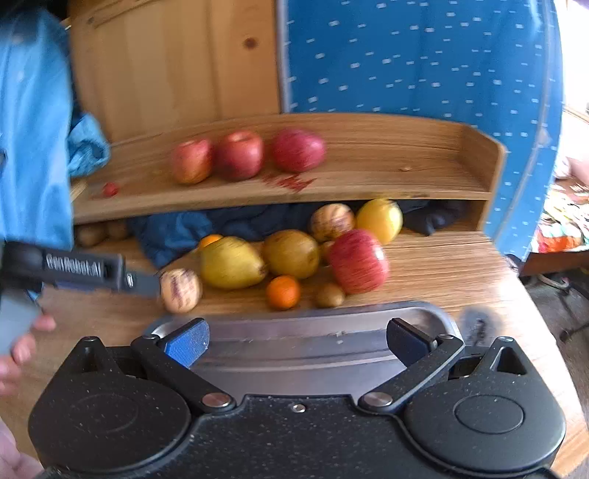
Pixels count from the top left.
Q: Does dragging the small red fruit seen at column 110, row 189 rightward take it away from the middle of the image?
A: no
Q: Which direction word would guide someone correctly about where the small red fruit seen at column 110, row 189 is relative to the red apple, left or right?
A: left
